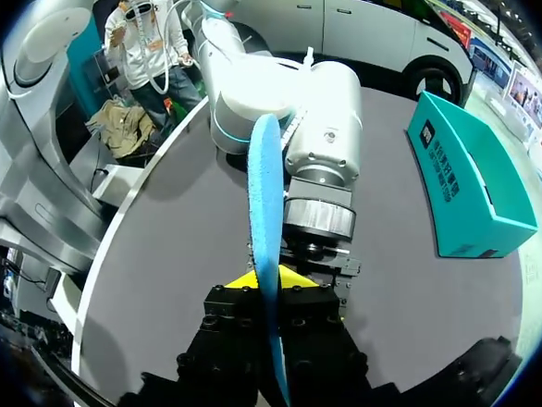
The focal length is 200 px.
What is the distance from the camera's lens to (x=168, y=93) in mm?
1010

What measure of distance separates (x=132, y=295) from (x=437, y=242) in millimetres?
544

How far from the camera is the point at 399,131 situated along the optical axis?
0.432 metres

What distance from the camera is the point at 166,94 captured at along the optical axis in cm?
103.4

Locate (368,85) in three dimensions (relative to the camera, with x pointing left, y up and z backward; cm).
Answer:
(-122.0, 145.8, -190.2)

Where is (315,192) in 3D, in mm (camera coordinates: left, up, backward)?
(-43, 10, -187)

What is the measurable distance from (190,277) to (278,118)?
0.255 meters

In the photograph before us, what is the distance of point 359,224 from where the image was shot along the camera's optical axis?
0.297 m

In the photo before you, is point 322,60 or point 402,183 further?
point 322,60

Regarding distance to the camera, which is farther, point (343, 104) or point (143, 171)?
point (143, 171)

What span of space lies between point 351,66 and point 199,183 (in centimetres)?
236.2

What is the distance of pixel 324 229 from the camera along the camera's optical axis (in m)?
0.142

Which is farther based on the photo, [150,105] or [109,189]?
[150,105]

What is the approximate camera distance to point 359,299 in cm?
23.3

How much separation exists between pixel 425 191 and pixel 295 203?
1.161 feet

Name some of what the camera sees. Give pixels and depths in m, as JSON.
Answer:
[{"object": "insole", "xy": [264, 196], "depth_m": 0.085}]

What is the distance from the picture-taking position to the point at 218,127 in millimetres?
275

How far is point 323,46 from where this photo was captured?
164.3 centimetres
